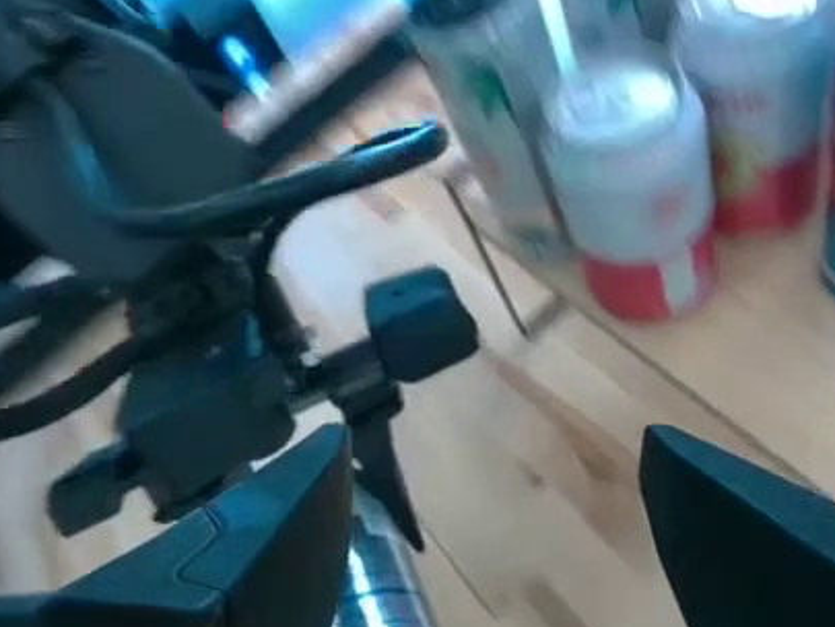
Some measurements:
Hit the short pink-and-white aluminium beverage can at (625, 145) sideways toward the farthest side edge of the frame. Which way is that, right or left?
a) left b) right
a
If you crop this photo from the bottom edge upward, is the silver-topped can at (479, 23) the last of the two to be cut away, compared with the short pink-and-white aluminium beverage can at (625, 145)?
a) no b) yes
b
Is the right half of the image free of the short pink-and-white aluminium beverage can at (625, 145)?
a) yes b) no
b
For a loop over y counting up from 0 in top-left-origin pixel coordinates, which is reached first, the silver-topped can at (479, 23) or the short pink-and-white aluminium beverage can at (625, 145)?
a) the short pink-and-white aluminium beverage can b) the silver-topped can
b
